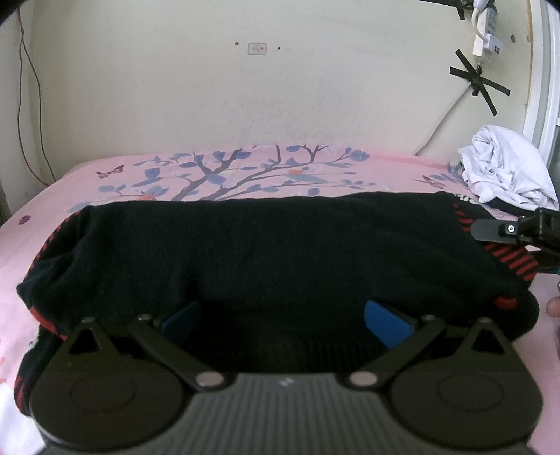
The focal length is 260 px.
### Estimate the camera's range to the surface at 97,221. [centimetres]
about 15.2 cm

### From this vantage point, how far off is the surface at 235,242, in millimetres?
about 152 mm

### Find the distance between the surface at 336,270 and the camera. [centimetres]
about 14.4 cm

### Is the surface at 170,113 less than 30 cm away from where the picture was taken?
no

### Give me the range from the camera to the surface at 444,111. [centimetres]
about 46.5 cm

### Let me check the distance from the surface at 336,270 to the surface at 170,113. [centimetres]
about 46.8 cm

